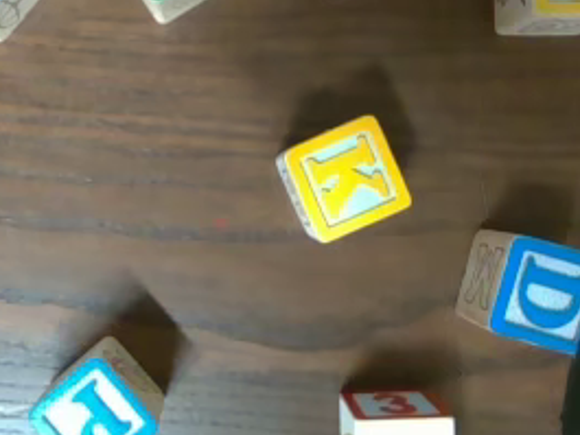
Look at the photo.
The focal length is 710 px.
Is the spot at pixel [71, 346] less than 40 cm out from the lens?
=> yes
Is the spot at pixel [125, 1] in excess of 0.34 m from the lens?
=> no
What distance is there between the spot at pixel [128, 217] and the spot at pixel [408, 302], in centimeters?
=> 10.0 cm
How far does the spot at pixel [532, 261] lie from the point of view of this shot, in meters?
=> 0.224 m
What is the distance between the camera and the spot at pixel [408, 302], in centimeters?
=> 25.2 cm
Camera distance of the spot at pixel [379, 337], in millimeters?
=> 251 mm
